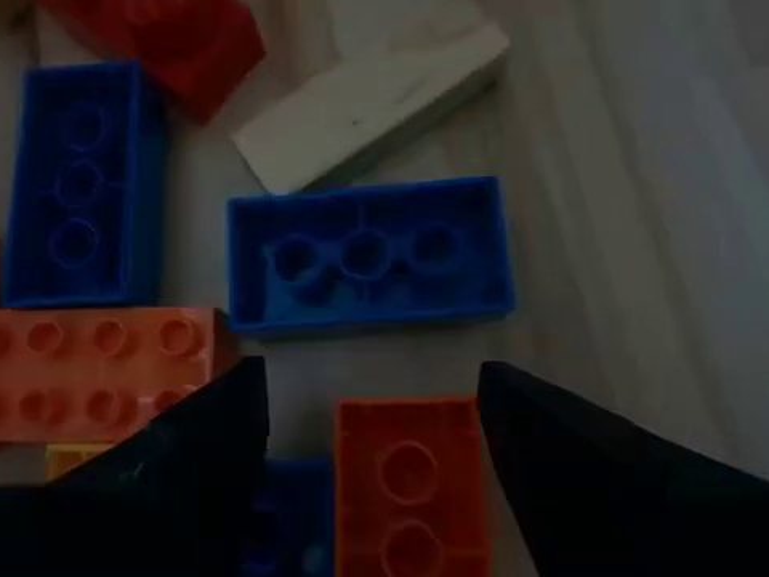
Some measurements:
Q: Cropping steadily from the left border, which object starts losing pixels first: the wide orange brick located at (84, 374) or the blue brick located at (366, 254)?
A. the blue brick B. the wide orange brick
A: B
Q: Poking the wide orange brick located at (84, 374) so it drifts toward the blue brick located at (366, 254): left or right side, as the camera sees it?
A. left B. right
A: A
